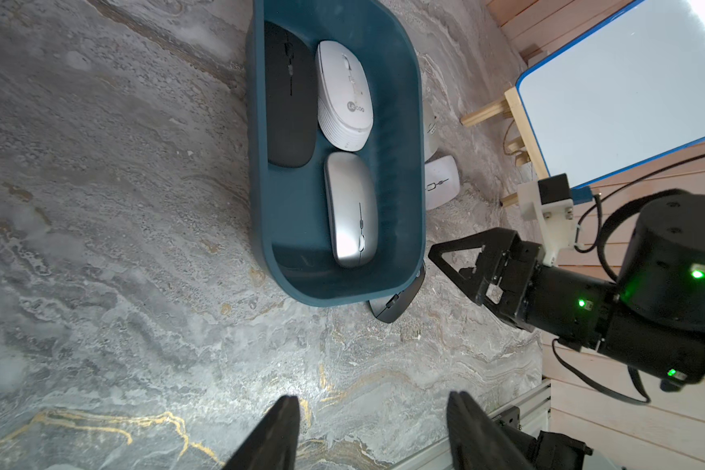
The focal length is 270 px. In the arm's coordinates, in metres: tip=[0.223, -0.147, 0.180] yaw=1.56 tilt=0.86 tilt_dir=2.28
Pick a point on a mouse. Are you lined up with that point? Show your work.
Mouse: pixel (352, 203)
Spot straight below the gripper: (238, 323)
Error right in the image ≈ 0.093 m
Error up in the image ≈ 0.100 m
Image right, in the arm's axes = (cos(yaw), sin(yaw)) = (cos(1.56), sin(1.56)) = (0.011, 1.000)
Image up, in the arm's axes = (-sin(yaw), cos(yaw)) = (-1.000, 0.011)
Move = error right × image right + error up × image up = 0.093 × (0.011, 1.000) + 0.100 × (-1.000, 0.011) = (-0.099, 0.094) m
Target = tip + move = (0.223, -0.147) + (-0.099, 0.094) = (0.124, -0.053) m
Distance to move = √((-0.099)² + 0.094²) = 0.137 m
Lined up (within 0.02 m)? 0.137 ≥ 0.02, so no
